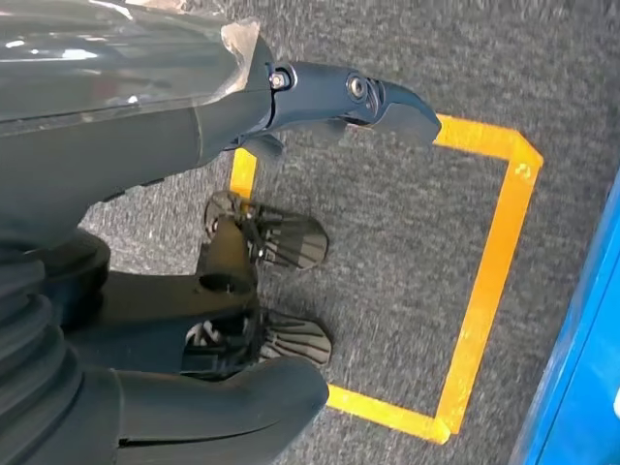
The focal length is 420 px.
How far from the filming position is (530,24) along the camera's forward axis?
29.5 cm

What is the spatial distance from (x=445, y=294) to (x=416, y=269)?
34 mm

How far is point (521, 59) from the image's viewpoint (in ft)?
0.992

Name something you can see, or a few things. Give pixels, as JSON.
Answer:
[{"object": "yellow floor marking", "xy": [487, 291]}]

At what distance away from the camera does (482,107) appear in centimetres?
31.8

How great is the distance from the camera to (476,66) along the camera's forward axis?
31.3cm

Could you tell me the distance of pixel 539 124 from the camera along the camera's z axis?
0.309 metres

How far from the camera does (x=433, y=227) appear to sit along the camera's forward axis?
0.347 m

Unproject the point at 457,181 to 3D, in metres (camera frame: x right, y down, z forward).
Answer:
(0.120, -0.041, 0.333)

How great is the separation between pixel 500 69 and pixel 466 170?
7.9cm

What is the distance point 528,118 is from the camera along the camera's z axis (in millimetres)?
310

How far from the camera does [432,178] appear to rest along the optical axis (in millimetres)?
338

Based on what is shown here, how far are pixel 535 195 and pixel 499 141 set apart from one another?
51 millimetres

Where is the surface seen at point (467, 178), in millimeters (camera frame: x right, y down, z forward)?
(127, -43, 330)
